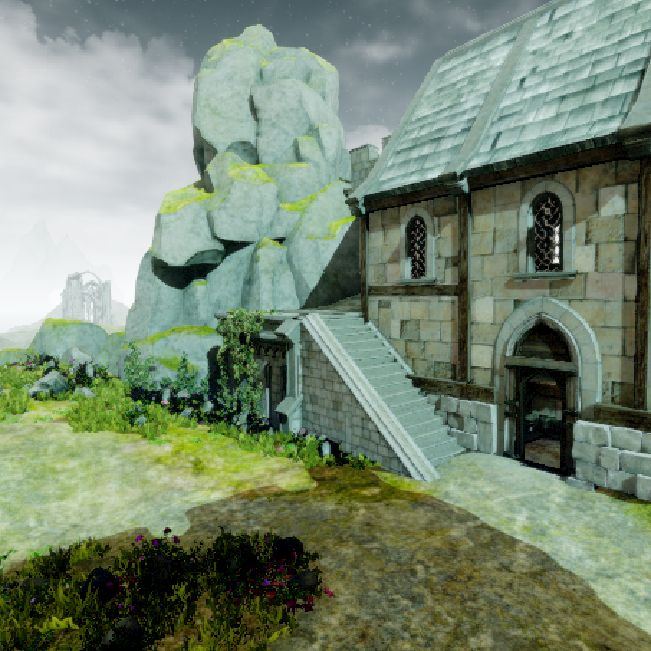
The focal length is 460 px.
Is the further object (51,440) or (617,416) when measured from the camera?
(51,440)

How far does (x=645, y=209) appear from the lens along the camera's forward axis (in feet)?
30.0

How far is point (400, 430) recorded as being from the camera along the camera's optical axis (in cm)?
1178

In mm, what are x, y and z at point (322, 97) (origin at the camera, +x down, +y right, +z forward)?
(-12263, -153, 24623)

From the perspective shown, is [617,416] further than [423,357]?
No

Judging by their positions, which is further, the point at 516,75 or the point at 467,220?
the point at 516,75

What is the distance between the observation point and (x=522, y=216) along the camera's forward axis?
1124 cm

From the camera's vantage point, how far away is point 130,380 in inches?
787

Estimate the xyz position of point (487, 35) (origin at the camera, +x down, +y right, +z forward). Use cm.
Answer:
(-1025, 573, 1605)

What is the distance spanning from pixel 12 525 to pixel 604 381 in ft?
41.3

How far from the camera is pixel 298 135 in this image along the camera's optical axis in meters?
23.3

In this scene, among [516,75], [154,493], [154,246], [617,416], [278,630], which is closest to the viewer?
[278,630]

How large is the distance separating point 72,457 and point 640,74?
52.0ft

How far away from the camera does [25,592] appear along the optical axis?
691 centimetres

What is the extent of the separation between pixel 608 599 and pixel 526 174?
8.77 metres

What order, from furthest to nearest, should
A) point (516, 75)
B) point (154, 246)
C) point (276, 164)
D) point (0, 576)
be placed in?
1. point (276, 164)
2. point (154, 246)
3. point (516, 75)
4. point (0, 576)

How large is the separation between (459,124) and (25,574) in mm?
14950

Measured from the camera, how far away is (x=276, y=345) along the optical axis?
1561 centimetres

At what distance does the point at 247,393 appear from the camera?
17.4m

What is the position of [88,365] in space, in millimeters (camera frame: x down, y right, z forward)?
(1604, -9471, 18611)

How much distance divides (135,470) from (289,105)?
61.9 feet

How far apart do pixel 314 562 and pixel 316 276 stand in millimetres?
13779

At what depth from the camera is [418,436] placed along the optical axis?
12093 mm
